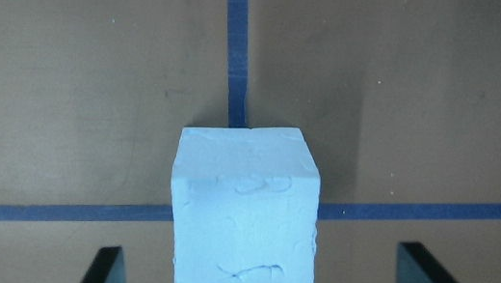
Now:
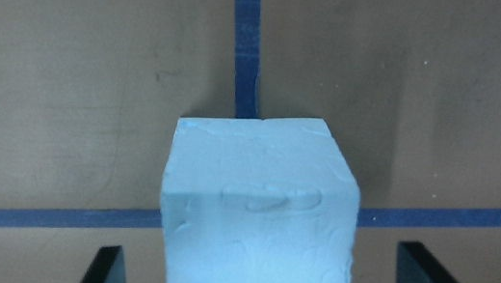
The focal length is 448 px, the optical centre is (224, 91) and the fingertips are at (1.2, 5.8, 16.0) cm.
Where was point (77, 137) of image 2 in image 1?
[100, 144]
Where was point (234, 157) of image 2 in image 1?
[227, 155]
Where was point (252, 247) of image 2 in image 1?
[241, 222]
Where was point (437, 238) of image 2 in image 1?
[398, 229]
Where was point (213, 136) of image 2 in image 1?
[210, 141]
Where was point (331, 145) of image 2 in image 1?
[303, 146]
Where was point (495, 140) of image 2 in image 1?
[439, 146]
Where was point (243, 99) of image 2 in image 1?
[234, 112]
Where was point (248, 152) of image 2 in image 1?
[237, 151]
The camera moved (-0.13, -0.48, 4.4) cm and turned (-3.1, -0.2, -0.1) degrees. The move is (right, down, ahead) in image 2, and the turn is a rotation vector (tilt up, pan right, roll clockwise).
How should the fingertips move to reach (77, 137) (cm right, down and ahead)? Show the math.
Match in image 1: (100, 144)
Lens distortion: small
Corrected for the turn = (100, 144) rotated by (3.1, 0.2, 0.1) degrees = (102, 119)
Disparity in x = 102 - 77 = 25 px
Pixels from centre = 102 - 224 = -122 px
Depth = (focal length * move right - pixels from centre * move ahead) / disparity = (448 * (-0.13) - (-122) * 4.4) / 25 = (-58.24 - (-536.8)) / 25 = 478.56 / 25 = 19.1 cm
Right of the camera = (x - centre x) * depth / focal length = (77 - 224) * 19.1 / 448 = -6.3 cm
Down from the camera = (y - centre y) * depth / focal length = (137 - 91) * 19.1 / 448 = 2.0 cm
From the fingertips = (right, down, depth) - fingertips = (-6.3, 2.0, 19.1) - (1.2, 5.8, 16.0) = (-7.5, -3.8, 3.1) cm
Between the fingers? no
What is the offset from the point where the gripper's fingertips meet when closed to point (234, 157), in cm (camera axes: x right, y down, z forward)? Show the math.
Match in image 1: (227, 155)
Lens distortion: small
Corrected for the turn = (227, 155) rotated by (3.1, 0.2, 0.1) degrees = (228, 130)
Disparity in y = 130 - 157 = -27 px
Pixels from centre = 130 - 91 = 39 px
Depth = (focal length * move down - pixels from centre * move ahead) / disparity = (448 * (-0.48) - 39 * 4.4) / (-27) = (-215.04 - 171.6) / (-27) = -386.64 / (-27) = 14.3 cm
Right of the camera = (x - centre x) * depth / focal length = (234 - 224) * 14.3 / 448 = 0.3 cm
Down from the camera = (y - centre y) * depth / focal length = (157 - 91) * 14.3 / 448 = 2.1 cm
From the fingertips = (right, down, depth) - fingertips = (0.3, 2.1, 14.3) - (1.2, 5.8, 16.0) = (-0.9, -3.7, -1.7) cm
Between the fingers? no
